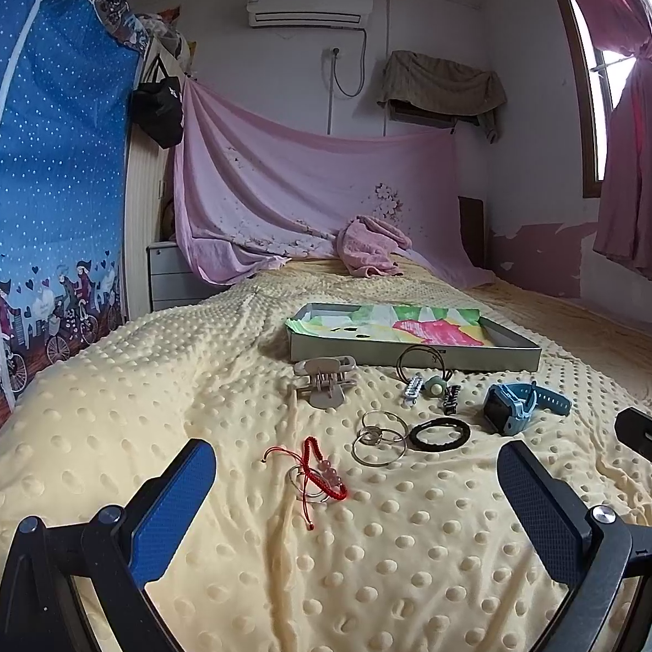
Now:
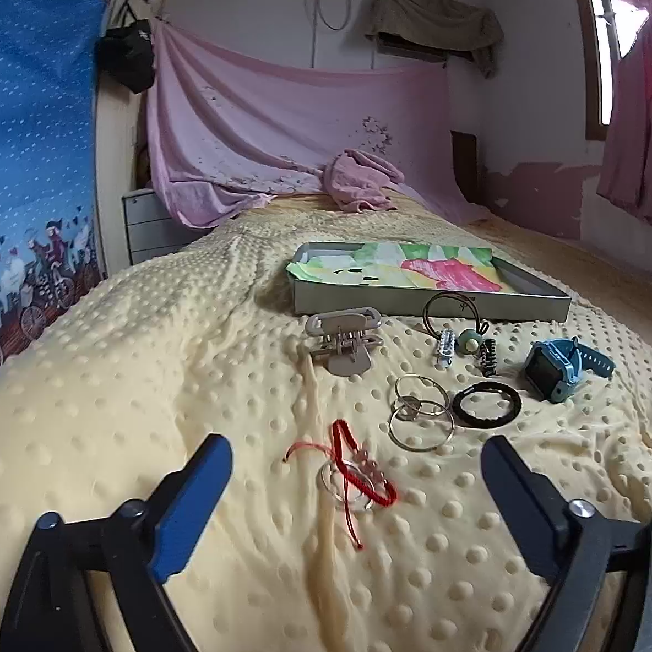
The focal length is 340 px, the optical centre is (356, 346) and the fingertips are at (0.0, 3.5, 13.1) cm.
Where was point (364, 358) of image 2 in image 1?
[339, 395]
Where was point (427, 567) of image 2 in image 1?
[361, 546]
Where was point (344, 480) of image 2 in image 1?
[306, 480]
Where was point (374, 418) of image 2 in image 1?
[340, 440]
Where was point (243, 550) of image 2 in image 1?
[220, 515]
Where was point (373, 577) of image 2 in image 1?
[318, 550]
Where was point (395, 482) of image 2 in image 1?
[348, 485]
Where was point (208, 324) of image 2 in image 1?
[217, 364]
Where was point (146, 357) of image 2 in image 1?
[164, 379]
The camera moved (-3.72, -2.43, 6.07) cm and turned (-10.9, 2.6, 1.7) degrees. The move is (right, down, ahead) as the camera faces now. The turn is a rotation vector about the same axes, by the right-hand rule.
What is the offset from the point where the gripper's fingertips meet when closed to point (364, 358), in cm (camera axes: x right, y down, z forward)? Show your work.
Match in image 1: (339, 395)
Lens distortion: small
Without the rotation = (339, 395) rotated by (10.9, -2.6, -1.7) degrees = (324, 331)
Disparity in x = 324 - 364 = -40 px
Pixels from centre = 324 - 356 = -32 px
Depth = (focal length × move right - pixels from centre × move ahead) / disparity = (340 × (-3.72) - (-32) × 6.07) / (-40) = (-1264.8 - (-194.24)) / (-40) = -1070.56 / (-40) = 26.8 cm
Right of the camera = (x - centre x) × depth / focal length = (364 - 356) × 26.8 / 340 = 0.6 cm
Down from the camera = (y - centre y) × depth / focal length = (358 - 346) × 26.8 / 340 = 0.9 cm
From the fingertips = (right, down, depth) - fingertips = (0.6, 0.9, 26.8) - (0.0, 3.5, 13.1) = (0.6, -2.6, 13.7) cm
Would the fingertips close on that exact spot? no
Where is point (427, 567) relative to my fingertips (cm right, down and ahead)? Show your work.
Match in image 1: (361, 546)
Lens distortion: too large to triangulate
Estimated depth ≈ 13.9 cm
Right of the camera ≈ 3.4 cm
Down from the camera ≈ 10.9 cm
From the fingertips = (right, down, depth) - fingertips = (3.4, 10.9, 13.9) - (0.0, 3.5, 13.1) = (3.4, 7.4, 0.8) cm
Would the fingertips close on that exact spot? no
